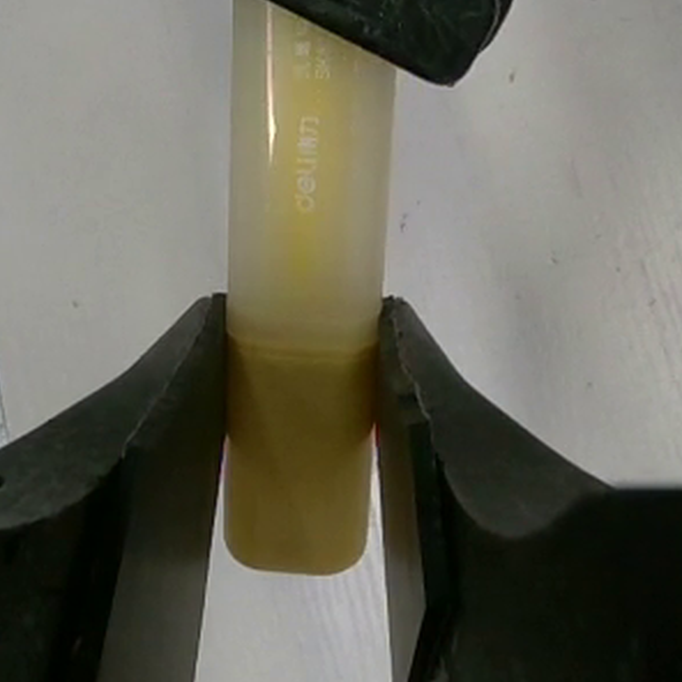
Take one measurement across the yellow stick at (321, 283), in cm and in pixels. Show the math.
Real size ~ 2.3 cm
Edges: (228, 280), (382, 285)
Size in pixels = sqrt((382 - 228)**2 + (285 - 280)**2) = 154 px
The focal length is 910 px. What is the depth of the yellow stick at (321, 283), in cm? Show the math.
Distance from the camera = focal length * real size / size in pixels = 910 * 2.3 / 154 = 13.6 cm
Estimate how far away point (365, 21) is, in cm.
10.6
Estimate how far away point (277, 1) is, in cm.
10.7
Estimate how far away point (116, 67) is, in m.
0.318
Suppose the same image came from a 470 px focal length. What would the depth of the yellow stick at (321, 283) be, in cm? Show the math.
Distance from the camera = focal length * real size / size in pixels = 470 * 2.3 / 154 = 7.0 cm
